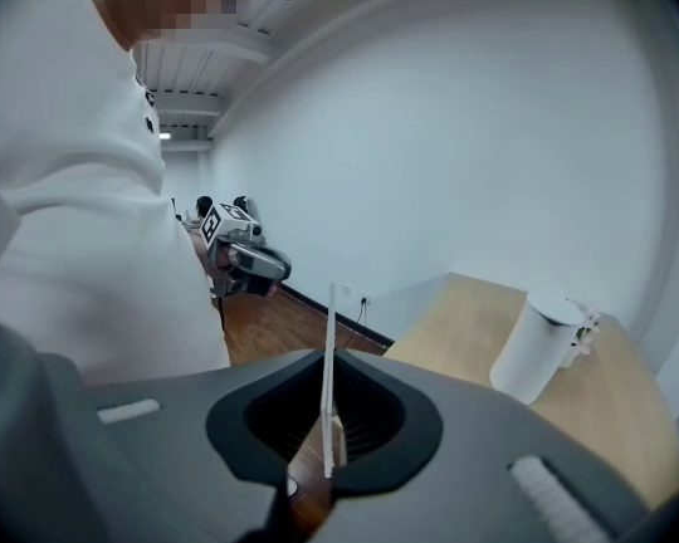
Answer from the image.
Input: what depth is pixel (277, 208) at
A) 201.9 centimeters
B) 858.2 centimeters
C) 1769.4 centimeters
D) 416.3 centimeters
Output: A)
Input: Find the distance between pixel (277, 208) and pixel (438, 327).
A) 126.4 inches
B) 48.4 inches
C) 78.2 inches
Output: C)
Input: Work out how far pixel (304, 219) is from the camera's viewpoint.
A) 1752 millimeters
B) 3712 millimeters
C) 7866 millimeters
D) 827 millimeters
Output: A)
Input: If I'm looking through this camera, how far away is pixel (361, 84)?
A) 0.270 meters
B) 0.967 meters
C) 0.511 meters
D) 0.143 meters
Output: B)
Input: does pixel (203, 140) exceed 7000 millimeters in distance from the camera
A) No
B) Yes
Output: A)
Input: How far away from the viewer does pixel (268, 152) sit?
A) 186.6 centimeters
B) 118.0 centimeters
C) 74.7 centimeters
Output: A)
